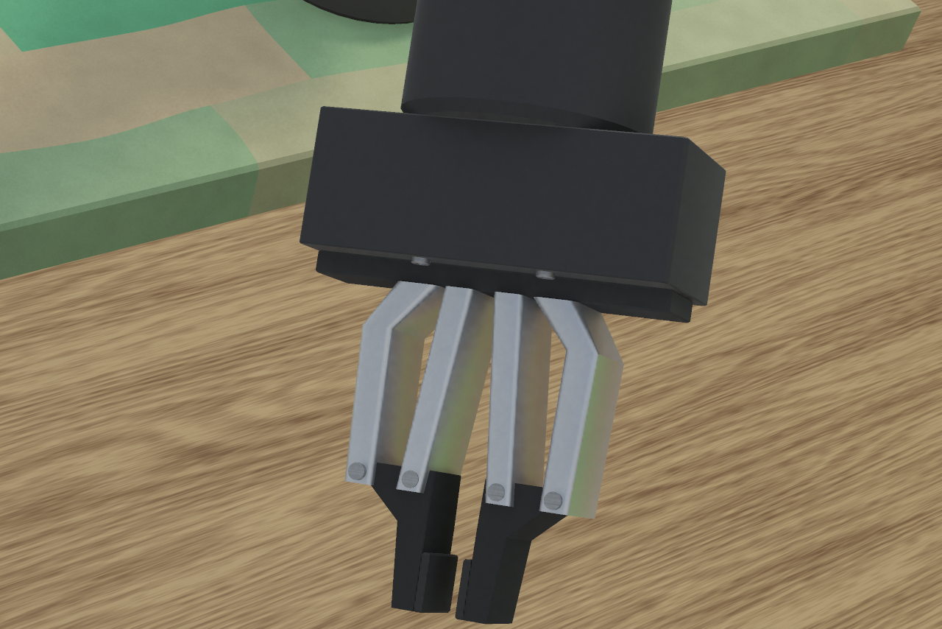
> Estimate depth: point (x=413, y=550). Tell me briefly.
It's roughly 53.8 cm from the lens.
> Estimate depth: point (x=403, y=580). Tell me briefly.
It's roughly 53.8 cm from the lens.
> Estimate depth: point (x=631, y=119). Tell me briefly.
It's roughly 53.4 cm from the lens.
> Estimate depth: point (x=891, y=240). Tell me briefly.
It's roughly 255.8 cm from the lens.
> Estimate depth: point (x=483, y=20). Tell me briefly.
It's roughly 52.6 cm from the lens.
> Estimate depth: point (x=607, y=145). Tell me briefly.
It's roughly 52.3 cm from the lens.
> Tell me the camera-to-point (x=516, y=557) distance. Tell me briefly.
Estimated at 54.1 cm.
